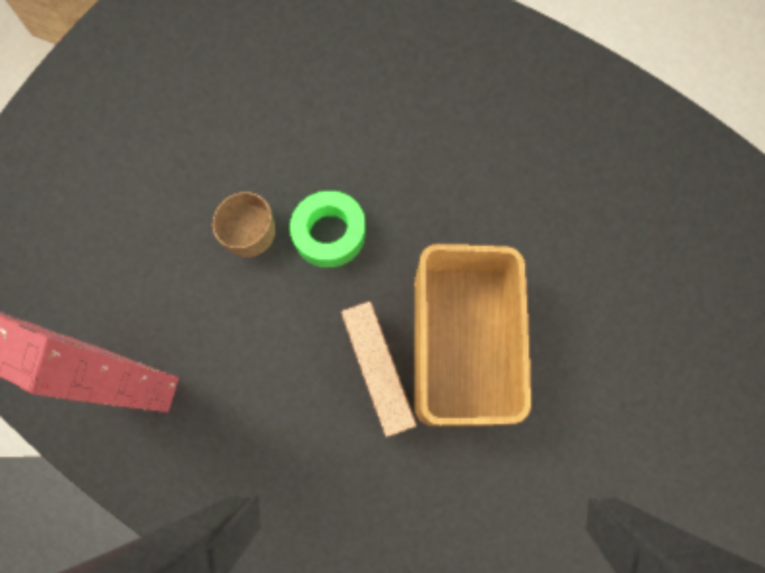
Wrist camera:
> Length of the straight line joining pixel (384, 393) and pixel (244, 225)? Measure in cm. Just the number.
17.5
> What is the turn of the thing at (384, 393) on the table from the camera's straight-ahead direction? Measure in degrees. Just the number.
21
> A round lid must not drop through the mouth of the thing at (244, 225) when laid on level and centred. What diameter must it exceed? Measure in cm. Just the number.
4.4
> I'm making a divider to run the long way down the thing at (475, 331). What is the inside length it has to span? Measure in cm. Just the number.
11.2
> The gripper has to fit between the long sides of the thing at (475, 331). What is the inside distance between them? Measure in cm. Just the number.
6.4
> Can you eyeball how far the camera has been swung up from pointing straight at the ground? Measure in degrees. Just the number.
16
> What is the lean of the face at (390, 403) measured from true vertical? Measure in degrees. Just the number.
90
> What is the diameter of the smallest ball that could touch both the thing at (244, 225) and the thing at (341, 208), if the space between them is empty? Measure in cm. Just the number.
1.5
